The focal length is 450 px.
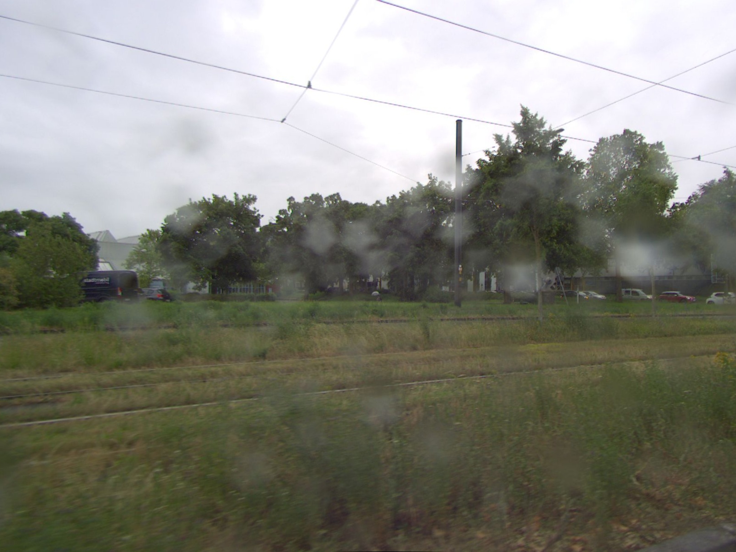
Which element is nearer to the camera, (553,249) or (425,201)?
(553,249)

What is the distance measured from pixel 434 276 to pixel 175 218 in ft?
119

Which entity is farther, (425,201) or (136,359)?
(425,201)

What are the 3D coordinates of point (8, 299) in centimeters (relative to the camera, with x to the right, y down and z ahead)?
(-1447, 92, 1912)

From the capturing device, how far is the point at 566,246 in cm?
3526

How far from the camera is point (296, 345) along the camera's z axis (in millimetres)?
10729

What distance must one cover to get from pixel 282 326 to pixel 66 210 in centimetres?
4403

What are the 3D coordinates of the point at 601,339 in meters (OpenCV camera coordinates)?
(6.58, 1.71, 12.42)

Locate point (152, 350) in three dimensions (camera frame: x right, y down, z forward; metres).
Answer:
(-4.33, 1.45, 9.36)

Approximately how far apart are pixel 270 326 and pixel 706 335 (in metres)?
13.1

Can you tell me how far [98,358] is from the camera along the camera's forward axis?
9119mm

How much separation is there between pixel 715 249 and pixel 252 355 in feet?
66.6

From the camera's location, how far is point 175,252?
38.6m

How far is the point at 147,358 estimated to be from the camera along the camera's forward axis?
9273 millimetres

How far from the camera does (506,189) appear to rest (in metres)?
16.1

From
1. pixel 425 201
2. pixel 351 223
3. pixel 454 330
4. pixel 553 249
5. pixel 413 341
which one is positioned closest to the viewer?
pixel 413 341

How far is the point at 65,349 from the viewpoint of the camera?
9172 mm

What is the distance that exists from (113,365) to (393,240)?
30.4 meters

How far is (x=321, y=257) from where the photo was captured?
1587 inches

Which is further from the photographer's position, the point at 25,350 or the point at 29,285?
the point at 29,285

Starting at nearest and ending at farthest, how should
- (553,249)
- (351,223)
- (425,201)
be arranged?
(553,249), (425,201), (351,223)

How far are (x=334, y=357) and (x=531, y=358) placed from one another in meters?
4.08

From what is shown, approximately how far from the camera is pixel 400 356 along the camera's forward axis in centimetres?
953
